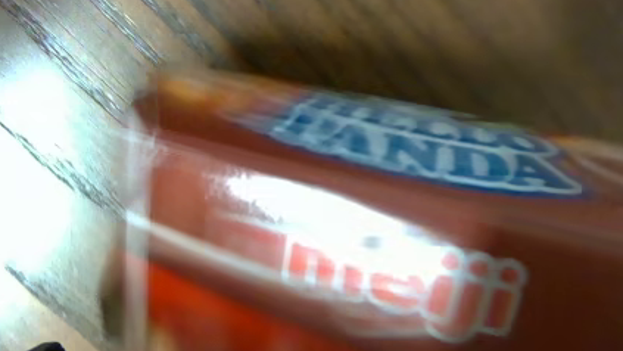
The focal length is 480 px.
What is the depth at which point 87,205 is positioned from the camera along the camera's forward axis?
9.2cm

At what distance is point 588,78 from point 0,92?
4.25 inches

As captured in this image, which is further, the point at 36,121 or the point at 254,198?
the point at 36,121

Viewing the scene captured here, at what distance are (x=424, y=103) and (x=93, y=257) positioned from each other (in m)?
0.073

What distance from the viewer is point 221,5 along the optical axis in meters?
0.082

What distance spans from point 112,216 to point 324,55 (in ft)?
0.169

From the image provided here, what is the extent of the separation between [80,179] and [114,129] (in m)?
0.012

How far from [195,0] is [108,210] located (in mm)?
43

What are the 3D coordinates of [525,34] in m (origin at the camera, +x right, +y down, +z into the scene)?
(0.038, -0.025, 0.089)

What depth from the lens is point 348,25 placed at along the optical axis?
3.34 inches

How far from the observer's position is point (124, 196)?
0.093 meters

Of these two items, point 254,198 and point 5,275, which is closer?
point 254,198

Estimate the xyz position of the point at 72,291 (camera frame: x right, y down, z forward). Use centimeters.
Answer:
(-5.1, 2.5, 9.8)

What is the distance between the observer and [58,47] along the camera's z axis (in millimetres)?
82

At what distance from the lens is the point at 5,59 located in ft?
0.268

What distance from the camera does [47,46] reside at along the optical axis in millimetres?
82

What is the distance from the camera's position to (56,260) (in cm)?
9.6

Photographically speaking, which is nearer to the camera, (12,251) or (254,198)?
(254,198)

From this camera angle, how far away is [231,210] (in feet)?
0.195

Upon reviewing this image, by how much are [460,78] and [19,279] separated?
0.097m

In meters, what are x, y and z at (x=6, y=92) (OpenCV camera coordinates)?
(-0.054, -0.015, 0.083)
